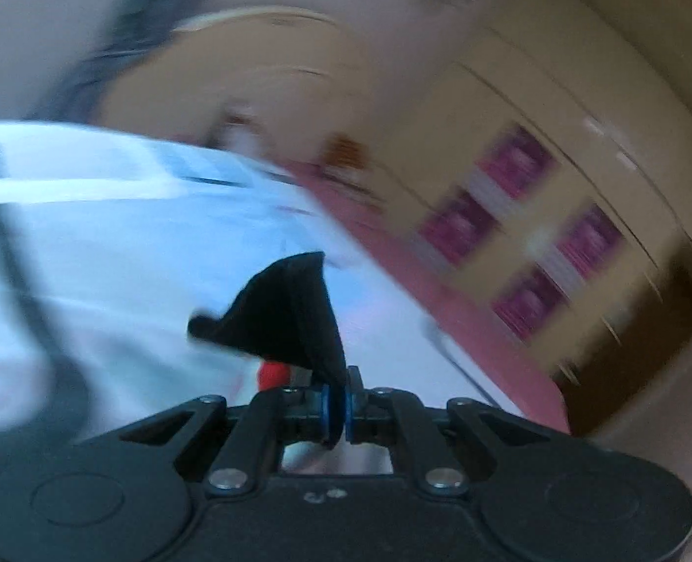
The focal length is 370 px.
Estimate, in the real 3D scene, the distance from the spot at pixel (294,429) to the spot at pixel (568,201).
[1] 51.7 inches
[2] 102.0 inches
2
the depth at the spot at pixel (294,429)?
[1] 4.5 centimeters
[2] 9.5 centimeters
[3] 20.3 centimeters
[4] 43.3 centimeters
2
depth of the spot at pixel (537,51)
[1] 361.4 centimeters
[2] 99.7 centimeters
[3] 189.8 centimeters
3
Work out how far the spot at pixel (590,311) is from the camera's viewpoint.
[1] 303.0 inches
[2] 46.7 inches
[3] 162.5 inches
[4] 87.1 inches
4
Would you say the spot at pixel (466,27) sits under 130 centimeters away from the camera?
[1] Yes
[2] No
2
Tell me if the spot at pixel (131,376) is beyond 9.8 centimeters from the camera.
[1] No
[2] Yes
2
